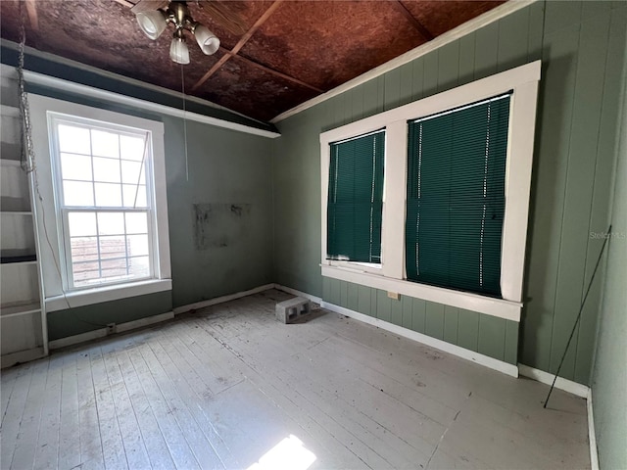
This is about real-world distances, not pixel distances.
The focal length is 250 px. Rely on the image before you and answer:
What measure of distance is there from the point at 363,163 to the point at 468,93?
1186 millimetres

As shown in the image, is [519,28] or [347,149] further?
[347,149]

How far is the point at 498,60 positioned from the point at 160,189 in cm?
376

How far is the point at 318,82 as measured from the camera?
3119 millimetres

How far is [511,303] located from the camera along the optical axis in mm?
2033

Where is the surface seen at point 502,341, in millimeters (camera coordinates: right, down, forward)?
(1610, 907, 2117)

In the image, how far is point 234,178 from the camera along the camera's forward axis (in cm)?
394

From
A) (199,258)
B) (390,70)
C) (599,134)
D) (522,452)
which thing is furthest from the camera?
(199,258)

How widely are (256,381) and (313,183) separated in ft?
8.62

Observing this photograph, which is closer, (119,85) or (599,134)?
(599,134)

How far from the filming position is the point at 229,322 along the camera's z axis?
314 cm

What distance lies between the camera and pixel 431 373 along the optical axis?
2115 mm

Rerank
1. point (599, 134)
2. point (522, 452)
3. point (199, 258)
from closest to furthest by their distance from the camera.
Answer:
point (522, 452), point (599, 134), point (199, 258)

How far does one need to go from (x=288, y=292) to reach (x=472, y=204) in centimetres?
306

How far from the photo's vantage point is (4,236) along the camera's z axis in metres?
2.27

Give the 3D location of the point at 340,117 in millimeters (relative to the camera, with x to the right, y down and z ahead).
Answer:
(356, -1559, 3275)

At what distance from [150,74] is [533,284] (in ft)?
14.7

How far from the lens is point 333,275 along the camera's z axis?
3432 mm

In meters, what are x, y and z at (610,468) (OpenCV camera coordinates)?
(1.22, 0.96, 1.02)

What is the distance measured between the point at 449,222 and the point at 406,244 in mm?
479

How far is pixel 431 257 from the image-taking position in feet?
8.28

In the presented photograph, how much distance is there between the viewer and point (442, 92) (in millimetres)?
2311

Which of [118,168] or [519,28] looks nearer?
[519,28]
